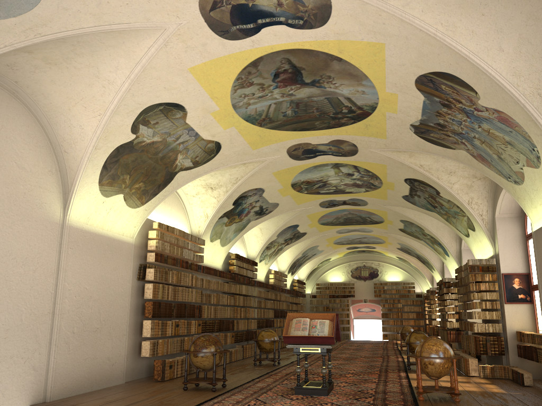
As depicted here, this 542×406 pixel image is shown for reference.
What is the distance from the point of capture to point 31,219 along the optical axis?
33.9ft

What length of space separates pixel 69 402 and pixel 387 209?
1734 cm

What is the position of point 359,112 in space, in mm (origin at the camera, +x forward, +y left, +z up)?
(12890, -2421, 2737)

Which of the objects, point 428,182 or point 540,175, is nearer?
point 540,175

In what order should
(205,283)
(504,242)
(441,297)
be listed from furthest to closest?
(441,297) > (205,283) > (504,242)

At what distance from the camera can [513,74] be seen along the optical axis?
28.2 ft

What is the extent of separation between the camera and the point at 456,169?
1551cm

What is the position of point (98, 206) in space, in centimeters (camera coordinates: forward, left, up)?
(1230, 453, 16)

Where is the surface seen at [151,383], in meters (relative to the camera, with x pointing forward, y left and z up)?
(13.51, 3.45, -4.92)

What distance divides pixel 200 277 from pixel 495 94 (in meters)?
13.4

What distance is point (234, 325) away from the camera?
21.5 m

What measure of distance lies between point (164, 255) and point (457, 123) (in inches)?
372

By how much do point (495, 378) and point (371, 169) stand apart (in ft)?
26.8

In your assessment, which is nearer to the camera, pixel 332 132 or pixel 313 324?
pixel 313 324

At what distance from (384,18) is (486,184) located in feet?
30.2

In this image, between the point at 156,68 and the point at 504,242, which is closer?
the point at 156,68

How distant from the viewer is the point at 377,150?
51.1 feet

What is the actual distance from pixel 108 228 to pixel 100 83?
4.48m

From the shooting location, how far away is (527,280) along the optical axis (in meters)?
15.4

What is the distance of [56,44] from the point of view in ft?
28.4

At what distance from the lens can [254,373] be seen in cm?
1591

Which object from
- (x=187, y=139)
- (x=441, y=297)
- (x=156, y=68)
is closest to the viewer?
(x=156, y=68)

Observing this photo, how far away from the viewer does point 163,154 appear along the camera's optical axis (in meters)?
13.1
